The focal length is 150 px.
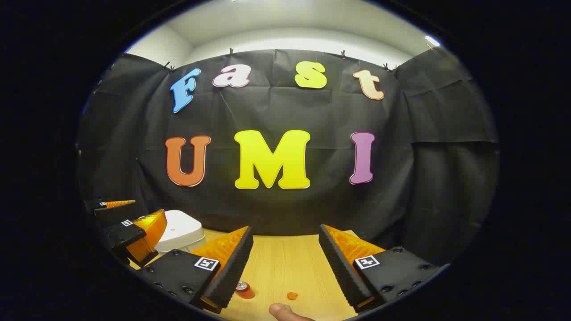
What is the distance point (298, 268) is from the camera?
0.432m

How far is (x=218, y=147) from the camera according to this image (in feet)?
2.067

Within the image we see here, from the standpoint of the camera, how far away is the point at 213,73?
636mm

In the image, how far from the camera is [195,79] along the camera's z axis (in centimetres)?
62.1

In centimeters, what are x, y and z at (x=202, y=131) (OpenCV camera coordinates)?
(-43.0, -19.4, 62.1)

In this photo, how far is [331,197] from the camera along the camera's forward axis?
0.662 meters

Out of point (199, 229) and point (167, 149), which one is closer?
point (199, 229)

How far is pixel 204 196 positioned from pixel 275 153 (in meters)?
0.440

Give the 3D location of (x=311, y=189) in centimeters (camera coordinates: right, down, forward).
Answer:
(11.9, 13.3, 64.8)

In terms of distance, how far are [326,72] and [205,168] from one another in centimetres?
99.2

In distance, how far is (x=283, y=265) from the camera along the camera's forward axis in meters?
0.450

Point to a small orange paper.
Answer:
(292,295)

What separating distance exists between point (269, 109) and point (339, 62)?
0.756 metres

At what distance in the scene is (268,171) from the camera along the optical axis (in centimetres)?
63.5

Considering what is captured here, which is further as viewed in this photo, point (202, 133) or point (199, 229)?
point (202, 133)

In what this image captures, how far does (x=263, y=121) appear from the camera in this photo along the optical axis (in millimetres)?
654

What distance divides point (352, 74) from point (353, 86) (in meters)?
0.150

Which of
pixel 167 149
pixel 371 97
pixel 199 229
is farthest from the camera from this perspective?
pixel 371 97
